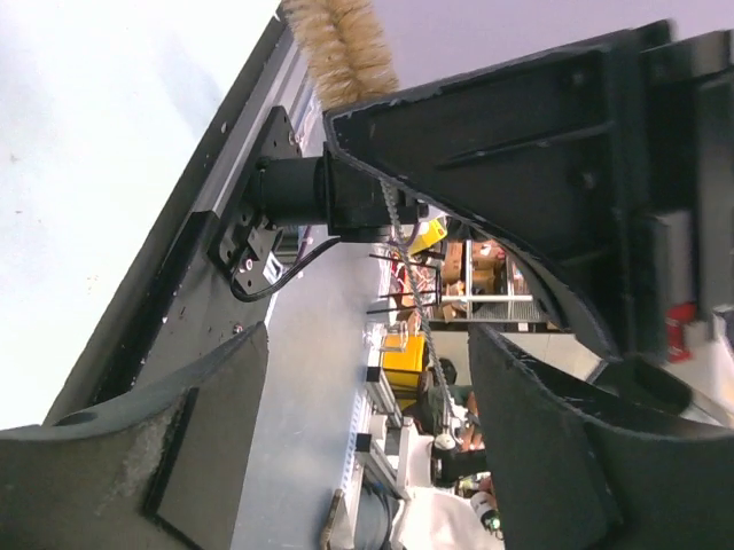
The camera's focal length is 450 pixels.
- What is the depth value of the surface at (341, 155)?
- 13.9 cm, roughly.
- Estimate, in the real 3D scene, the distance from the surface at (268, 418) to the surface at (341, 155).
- Somewhere around 36.6 cm.
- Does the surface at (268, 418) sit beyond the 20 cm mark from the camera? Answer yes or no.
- Yes
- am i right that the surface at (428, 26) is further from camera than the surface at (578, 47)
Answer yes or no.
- Yes
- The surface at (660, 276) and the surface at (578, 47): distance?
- My estimate is 7.0 cm.
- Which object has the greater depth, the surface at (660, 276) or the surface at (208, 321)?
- My answer is the surface at (208, 321).
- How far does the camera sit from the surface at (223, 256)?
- Somewhere near 35.2 cm.
